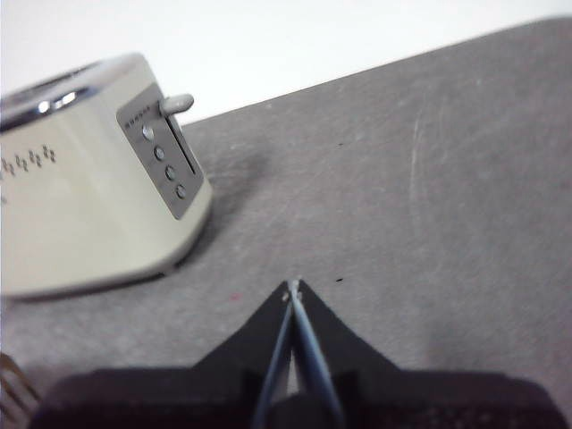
the button at column 180, row 189 left/right from fingers (mm; use signs: + is right): -109
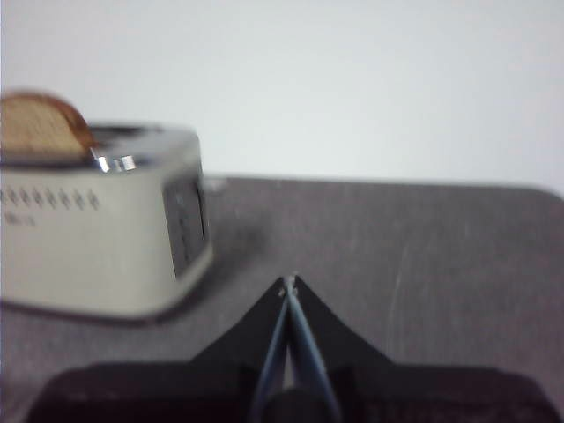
the bread left/right from fingers (mm; positive means right): -221
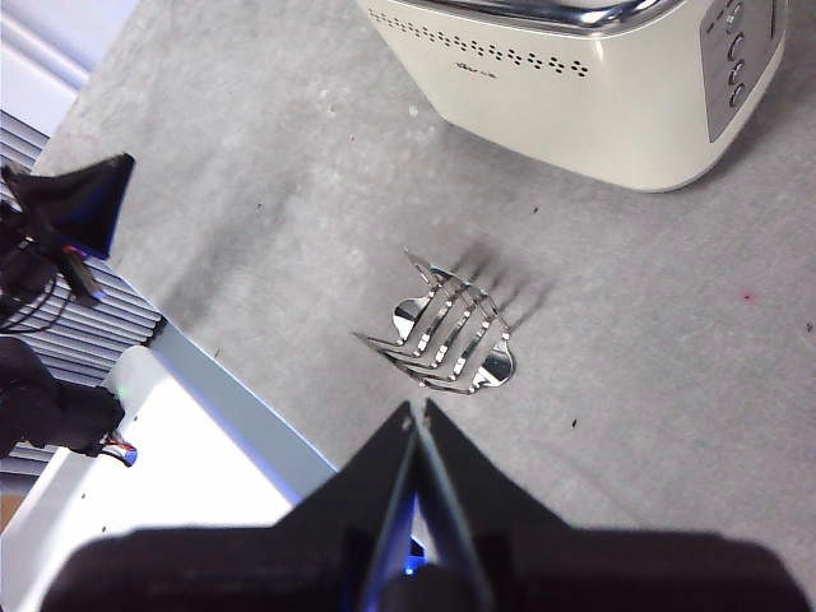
the button at column 737, row 43 left/right from fingers (mm; use signs: + is right): 165
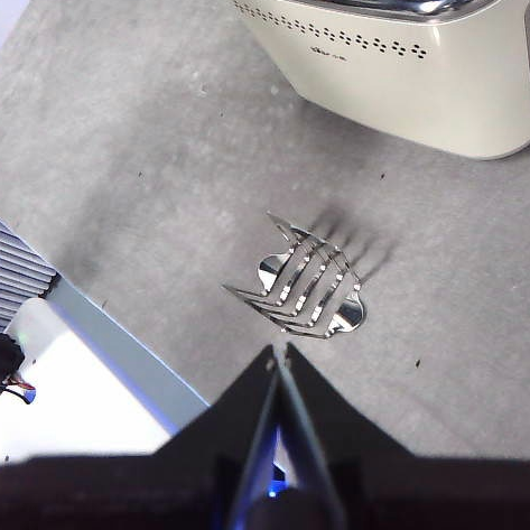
the toaster left/right from fingers (mm; use signs: + is right): 106
